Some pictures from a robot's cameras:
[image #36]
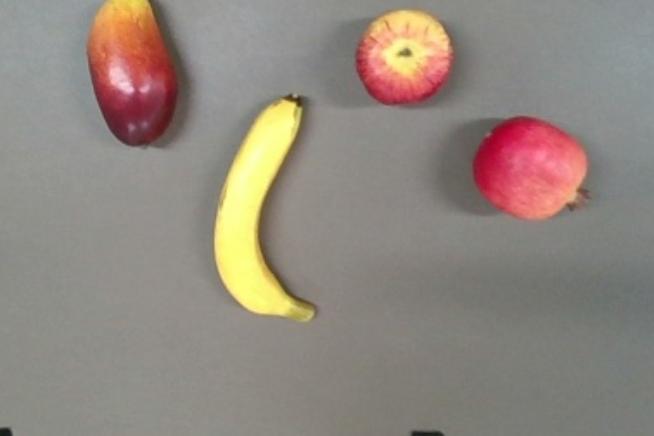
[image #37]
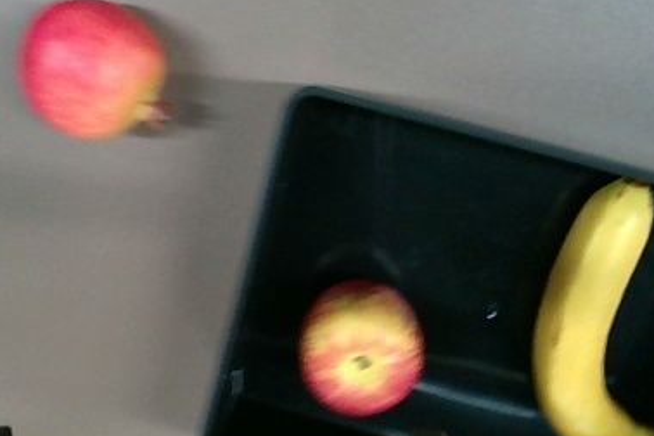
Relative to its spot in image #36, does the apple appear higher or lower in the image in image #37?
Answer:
Lower
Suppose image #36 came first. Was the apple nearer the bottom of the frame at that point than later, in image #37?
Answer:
No
